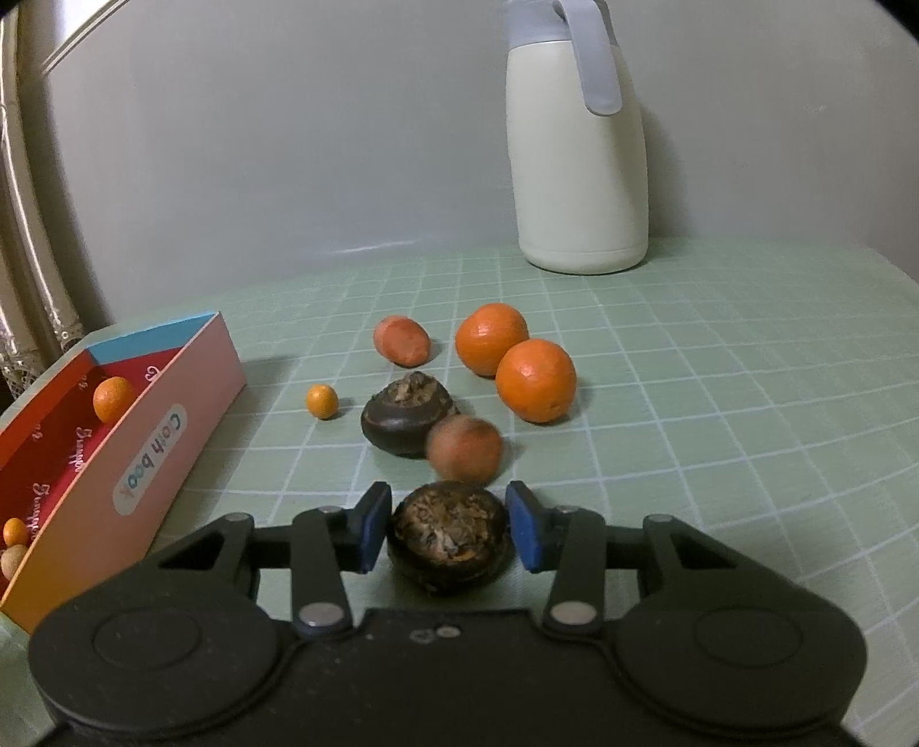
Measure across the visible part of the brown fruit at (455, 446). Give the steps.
Physical span ≈ 3.1 cm
Endpoints: (427, 442), (501, 454)
Span in pixels = √((501 − 427)² + (454 − 442)²) = 75 px
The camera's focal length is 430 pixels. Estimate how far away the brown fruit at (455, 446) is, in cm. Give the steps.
Depth = focal length × physical span / span in pixels = 430 × 3.1 / 75 = 17.8 cm
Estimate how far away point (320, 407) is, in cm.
23.0
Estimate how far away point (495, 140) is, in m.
0.408
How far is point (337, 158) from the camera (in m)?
0.435
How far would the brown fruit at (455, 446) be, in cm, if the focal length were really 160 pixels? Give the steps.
Depth = focal length × physical span / span in pixels = 160 × 3.1 / 75 = 6.6 cm
